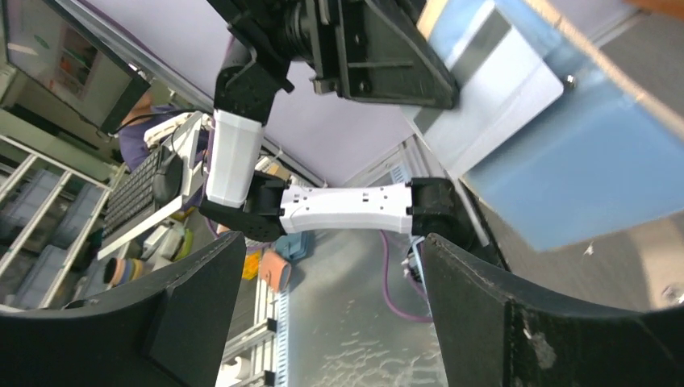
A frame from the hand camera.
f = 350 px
> Camera-to-surface at <199, 58> range (cm)? No need to be exact.
63cm.
> Locate the pale card with one point.
<492, 88>
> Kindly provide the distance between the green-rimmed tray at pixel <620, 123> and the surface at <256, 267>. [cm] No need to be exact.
Not in view.
> I'm wondering how far the surface at <608, 68> is from the surface at <122, 363>. [cm] No need to be exact.
18cm.
